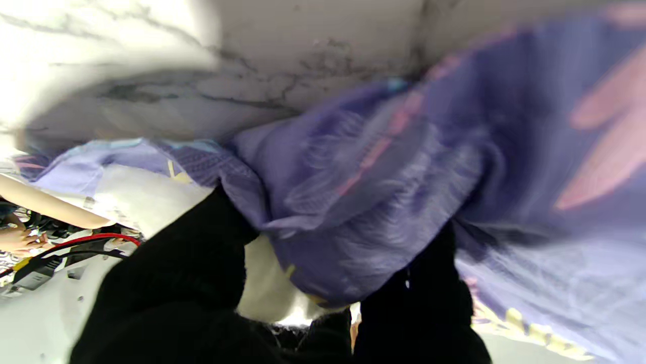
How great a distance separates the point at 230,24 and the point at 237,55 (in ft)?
0.038

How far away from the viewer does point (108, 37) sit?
8.7 cm

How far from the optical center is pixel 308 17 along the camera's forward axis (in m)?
0.073

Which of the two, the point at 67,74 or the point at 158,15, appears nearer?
the point at 158,15

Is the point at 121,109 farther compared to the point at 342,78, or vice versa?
the point at 121,109

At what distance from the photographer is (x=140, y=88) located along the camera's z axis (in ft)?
0.366

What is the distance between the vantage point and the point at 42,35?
8.8 centimetres

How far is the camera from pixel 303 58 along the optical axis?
8.7 centimetres

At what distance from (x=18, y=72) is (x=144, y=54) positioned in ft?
0.209

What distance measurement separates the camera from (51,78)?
0.363 ft

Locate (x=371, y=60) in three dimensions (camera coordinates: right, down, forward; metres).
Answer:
(0.017, -0.040, 0.083)

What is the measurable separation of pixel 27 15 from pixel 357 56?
101 millimetres

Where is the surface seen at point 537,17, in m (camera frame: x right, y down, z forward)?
(0.053, -0.042, 0.066)

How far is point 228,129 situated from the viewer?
13.5cm

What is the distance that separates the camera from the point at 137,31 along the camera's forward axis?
0.083m

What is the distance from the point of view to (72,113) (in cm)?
13.7

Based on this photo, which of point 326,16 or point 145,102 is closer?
point 326,16

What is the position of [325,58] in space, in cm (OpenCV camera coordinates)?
(0.3, -4.2, 8.6)

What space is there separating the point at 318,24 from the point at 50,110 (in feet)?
0.485

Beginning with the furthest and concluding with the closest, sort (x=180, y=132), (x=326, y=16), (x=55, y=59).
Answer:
(x=180, y=132) > (x=55, y=59) > (x=326, y=16)

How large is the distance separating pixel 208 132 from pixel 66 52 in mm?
59

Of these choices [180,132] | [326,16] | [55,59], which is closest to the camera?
[326,16]

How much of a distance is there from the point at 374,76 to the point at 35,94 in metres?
0.151
